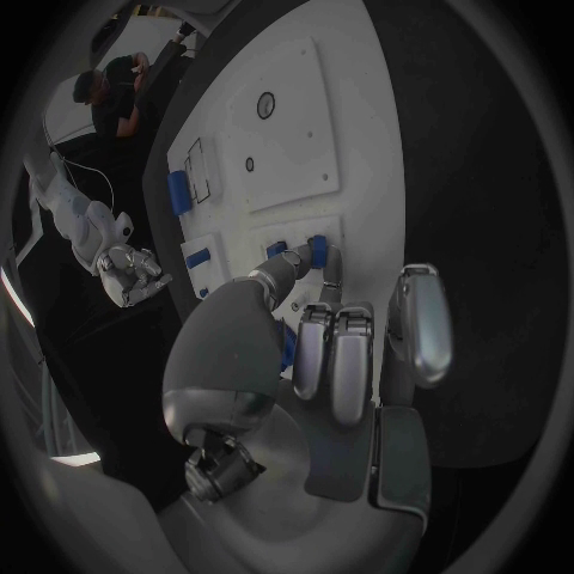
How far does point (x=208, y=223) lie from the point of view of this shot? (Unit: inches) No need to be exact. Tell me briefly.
Looks like 9 in.
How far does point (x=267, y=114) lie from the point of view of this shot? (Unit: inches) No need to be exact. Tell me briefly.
Looks like 5 in.
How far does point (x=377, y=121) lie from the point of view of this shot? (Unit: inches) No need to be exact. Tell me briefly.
Looks like 3 in.
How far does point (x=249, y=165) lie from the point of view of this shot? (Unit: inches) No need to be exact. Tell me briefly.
Looks like 6 in.
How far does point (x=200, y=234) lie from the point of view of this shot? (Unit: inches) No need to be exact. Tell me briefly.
Looks like 10 in.
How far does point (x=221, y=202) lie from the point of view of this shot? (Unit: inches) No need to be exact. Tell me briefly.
Looks like 8 in.
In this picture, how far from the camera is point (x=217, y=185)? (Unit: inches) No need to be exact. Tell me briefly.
Estimated at 7 in.
